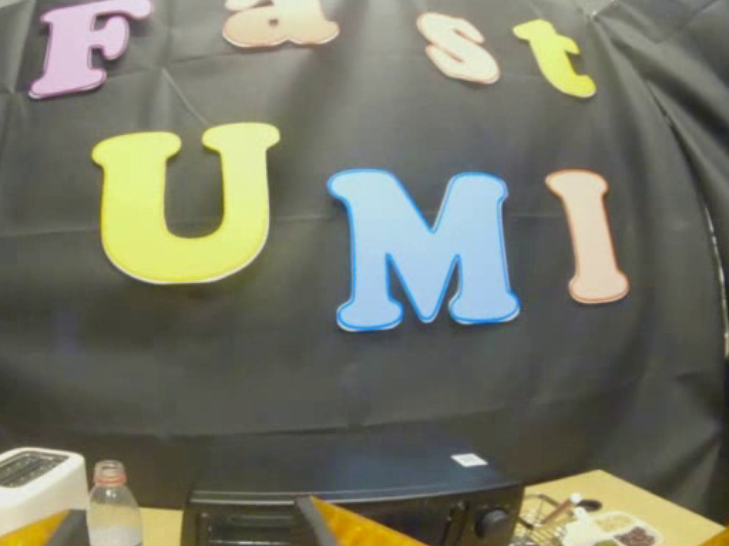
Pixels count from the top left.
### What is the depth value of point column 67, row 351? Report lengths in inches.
roughly 25.9 in

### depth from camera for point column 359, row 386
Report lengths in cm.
roughly 77.6 cm

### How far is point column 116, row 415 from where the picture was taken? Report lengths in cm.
roughly 66.4 cm

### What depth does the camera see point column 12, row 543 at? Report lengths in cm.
roughly 7.7 cm

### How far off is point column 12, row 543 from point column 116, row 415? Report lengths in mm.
roughly 700 mm

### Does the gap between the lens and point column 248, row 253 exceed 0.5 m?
yes

